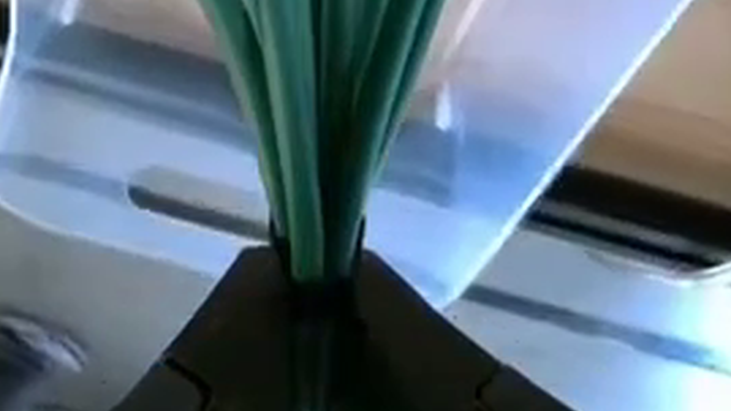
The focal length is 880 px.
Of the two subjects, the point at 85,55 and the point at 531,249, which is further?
the point at 531,249

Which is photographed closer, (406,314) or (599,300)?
(406,314)

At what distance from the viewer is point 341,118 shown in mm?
94

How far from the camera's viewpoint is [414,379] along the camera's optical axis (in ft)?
0.238

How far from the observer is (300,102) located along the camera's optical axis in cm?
9.0

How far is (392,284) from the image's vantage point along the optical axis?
3.64 inches

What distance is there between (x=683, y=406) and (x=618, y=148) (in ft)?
0.610

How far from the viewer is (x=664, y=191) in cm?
32.9

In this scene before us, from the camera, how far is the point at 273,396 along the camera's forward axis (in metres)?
0.068

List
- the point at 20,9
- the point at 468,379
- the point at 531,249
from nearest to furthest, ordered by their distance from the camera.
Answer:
the point at 468,379 → the point at 20,9 → the point at 531,249

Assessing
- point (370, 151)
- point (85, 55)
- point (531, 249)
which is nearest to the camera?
point (370, 151)

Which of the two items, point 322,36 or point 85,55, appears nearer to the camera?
point 322,36

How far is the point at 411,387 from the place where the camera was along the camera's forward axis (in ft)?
0.235

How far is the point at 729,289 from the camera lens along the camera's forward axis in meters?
0.355

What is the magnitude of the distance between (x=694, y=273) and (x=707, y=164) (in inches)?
1.72

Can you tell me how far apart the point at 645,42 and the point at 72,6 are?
0.176 m

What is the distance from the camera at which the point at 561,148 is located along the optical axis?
19.8cm

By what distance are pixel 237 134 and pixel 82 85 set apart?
0.051 m

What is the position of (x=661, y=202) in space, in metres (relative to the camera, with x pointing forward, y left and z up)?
(0.328, -0.103, 0.002)

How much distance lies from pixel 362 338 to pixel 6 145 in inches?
7.33

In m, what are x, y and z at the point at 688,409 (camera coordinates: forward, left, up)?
(0.448, -0.150, -0.095)

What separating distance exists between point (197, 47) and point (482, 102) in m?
0.095

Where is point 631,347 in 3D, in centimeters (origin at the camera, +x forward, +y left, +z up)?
(40.8, -11.4, -6.1)
